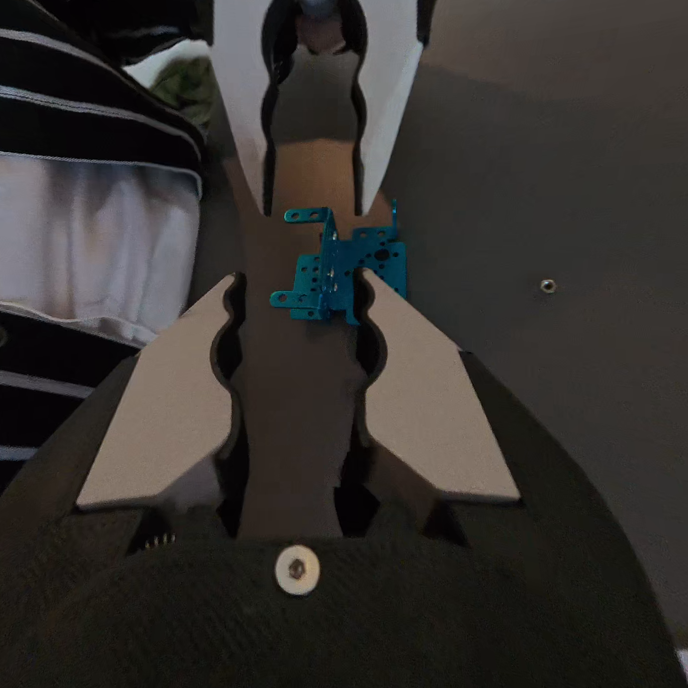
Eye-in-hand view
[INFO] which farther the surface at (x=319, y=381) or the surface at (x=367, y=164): The surface at (x=319, y=381).
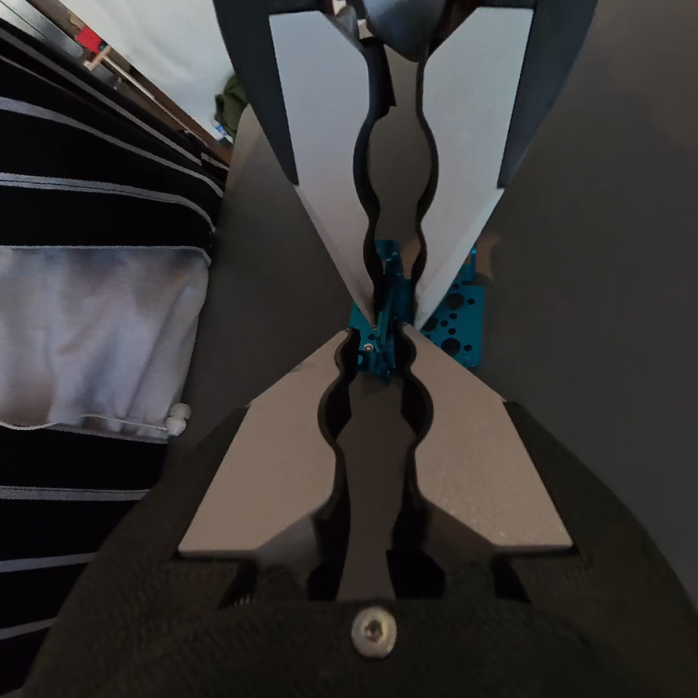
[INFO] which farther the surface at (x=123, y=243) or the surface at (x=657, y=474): The surface at (x=123, y=243).
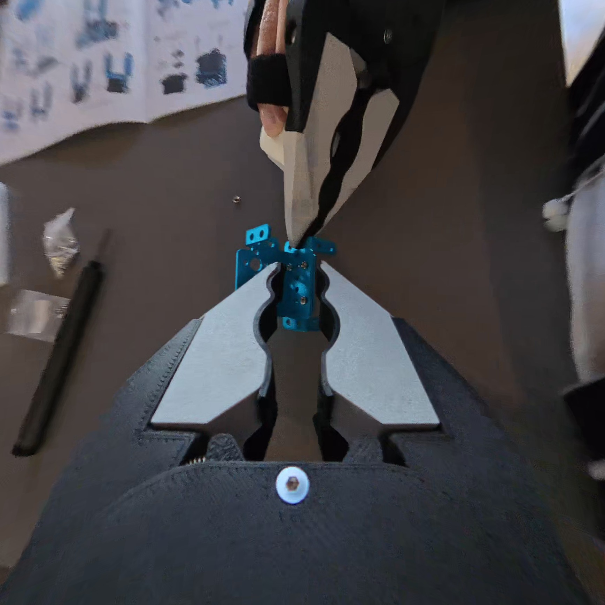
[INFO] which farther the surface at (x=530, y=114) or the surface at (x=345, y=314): The surface at (x=530, y=114).
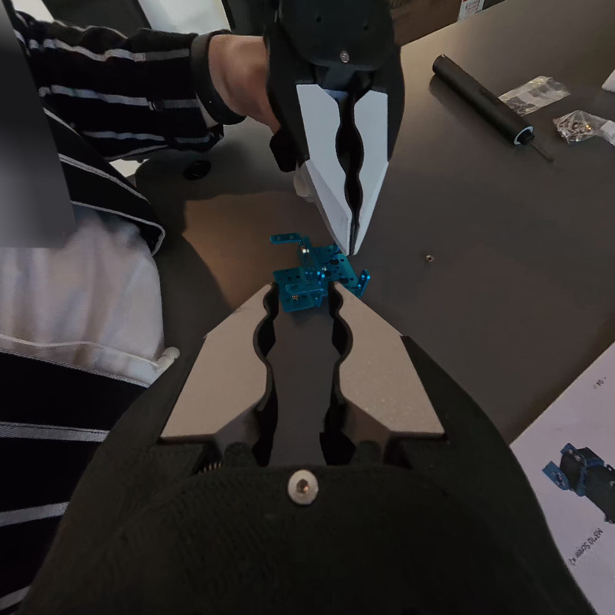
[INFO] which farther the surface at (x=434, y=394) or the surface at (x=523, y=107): The surface at (x=523, y=107).
